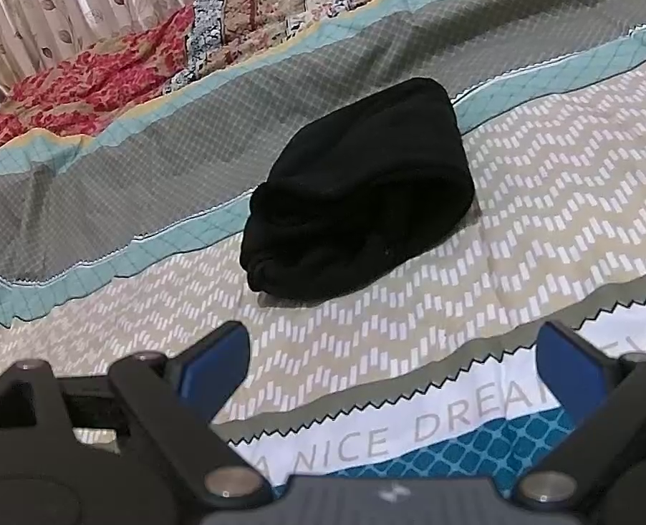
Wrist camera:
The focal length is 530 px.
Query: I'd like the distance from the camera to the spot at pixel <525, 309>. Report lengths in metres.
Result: About 0.292m
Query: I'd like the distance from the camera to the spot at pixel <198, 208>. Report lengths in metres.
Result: About 0.700m
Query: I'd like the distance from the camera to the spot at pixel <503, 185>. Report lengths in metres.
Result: About 0.400m
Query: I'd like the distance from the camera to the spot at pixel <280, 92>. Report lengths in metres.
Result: About 0.736m
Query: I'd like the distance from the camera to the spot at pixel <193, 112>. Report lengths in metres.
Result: About 0.797m
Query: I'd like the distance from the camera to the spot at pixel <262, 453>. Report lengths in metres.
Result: About 0.321m
